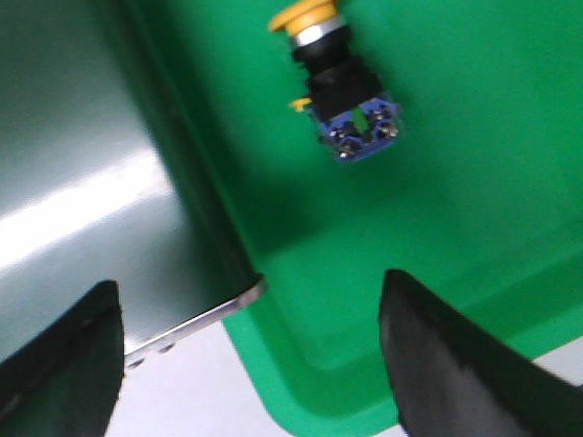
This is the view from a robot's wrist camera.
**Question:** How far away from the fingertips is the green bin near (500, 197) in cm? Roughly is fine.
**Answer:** 19 centimetres

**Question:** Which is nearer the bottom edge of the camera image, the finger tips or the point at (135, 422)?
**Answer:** the point at (135, 422)

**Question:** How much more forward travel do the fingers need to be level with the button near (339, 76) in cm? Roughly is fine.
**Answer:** 13 centimetres

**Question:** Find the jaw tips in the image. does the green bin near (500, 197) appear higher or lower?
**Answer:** higher

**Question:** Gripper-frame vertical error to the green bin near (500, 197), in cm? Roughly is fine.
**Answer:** 3 centimetres down

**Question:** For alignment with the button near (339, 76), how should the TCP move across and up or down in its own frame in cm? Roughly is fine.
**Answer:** 4 centimetres to the right and 3 centimetres up

